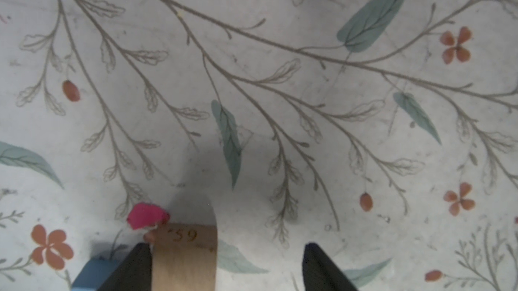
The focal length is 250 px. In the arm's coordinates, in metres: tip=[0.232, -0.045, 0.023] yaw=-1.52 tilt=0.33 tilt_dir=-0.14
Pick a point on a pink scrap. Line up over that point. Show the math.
Pink scrap: at (146, 216)
Where the gripper would land: (224, 234)
Offset right in the picture ~ -0.034 m
Offset up in the picture ~ 0.009 m
Picture right, in the arm's axes = (cos(yaw), sin(yaw)) = (cos(-1.52), sin(-1.52)) = (0.051, -0.999)
Picture up, in the arm's axes = (-sin(yaw), cos(yaw)) = (0.999, 0.051)
Move = offset right * picture right + offset up * picture up = -0.034 * (0.051, -0.999) + 0.009 * (0.999, 0.051) = (0.007, 0.034) m
Goal = tip + move = (0.232, -0.045) + (0.007, 0.034) = (0.239, -0.011) m
Length of the move = sqrt(0.007**2 + 0.034**2) = 0.035 m
Lined up before the move (within 0.02 m)? 0.035 >= 0.02, so no
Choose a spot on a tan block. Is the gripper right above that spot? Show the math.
Tan block: at (184, 276)
Where the gripper would land: (224, 234)
Offset right in the picture ~ -0.016 m
Offset up in the picture ~ -0.006 m
Picture right, in the arm's axes = (cos(yaw), sin(yaw)) = (cos(-1.52), sin(-1.52)) = (0.051, -0.999)
Picture up, in the arm's axes = (-sin(yaw), cos(yaw)) = (0.999, 0.051)
Move = offset right * picture right + offset up * picture up = -0.016 * (0.051, -0.999) + (-0.006) * (0.999, 0.051) = (-0.007, 0.016) m
Goal = tip + move = (0.232, -0.045) + (-0.007, 0.016) = (0.225, -0.029) m
Length of the move = sqrt((-0.007)**2 + 0.016**2) = 0.017 m
Lined up (within 0.02 m)? 0.017 < 0.02, so yes
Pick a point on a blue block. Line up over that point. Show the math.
Blue block: at (86, 280)
Where the gripper would land: (224, 234)
Offset right in the picture ~ -0.055 m
Offset up in the picture ~ -0.010 m
Picture right, in the arm's axes = (cos(yaw), sin(yaw)) = (cos(-1.52), sin(-1.52)) = (0.051, -0.999)
Picture up, in the arm's axes = (-sin(yaw), cos(yaw)) = (0.999, 0.051)
Move = offset right * picture right + offset up * picture up = -0.055 * (0.051, -0.999) + (-0.010) * (0.999, 0.051) = (-0.013, 0.054) m
Goal = tip + move = (0.232, -0.045) + (-0.013, 0.054) = (0.219, 0.009) m
Length of the move = sqrt((-0.013)**2 + 0.054**2) = 0.056 m
Lined up before the move (within 0.02 m)? 0.056 >= 0.02, so no
